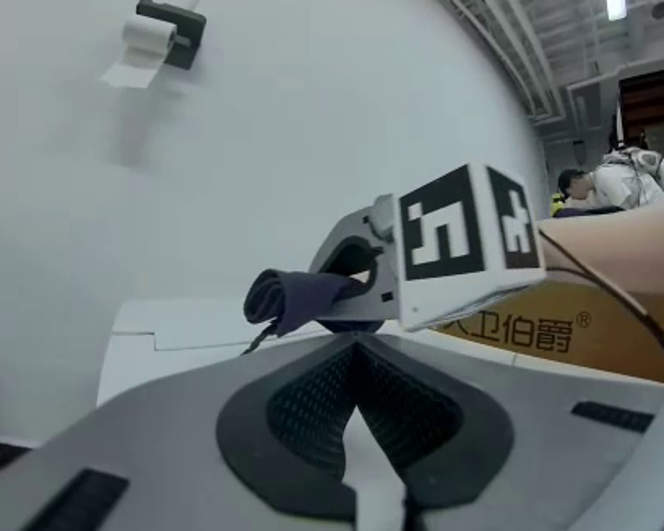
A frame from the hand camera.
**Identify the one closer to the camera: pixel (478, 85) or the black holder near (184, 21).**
the black holder near (184, 21)

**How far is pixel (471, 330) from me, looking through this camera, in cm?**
approx. 60.3 cm

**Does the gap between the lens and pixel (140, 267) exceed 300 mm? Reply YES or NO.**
YES

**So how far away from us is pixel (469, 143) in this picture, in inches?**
approx. 45.6 in

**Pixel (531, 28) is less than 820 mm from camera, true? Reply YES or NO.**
NO

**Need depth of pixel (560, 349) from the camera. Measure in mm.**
approx. 412 mm

